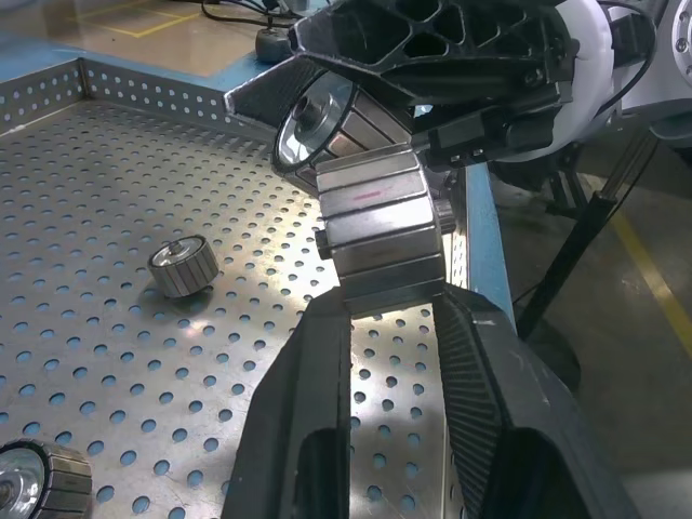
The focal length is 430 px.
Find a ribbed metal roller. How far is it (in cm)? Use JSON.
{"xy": [381, 228], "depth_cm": 9.2}
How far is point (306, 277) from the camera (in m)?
0.270
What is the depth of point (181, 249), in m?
0.232
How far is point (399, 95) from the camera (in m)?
0.106
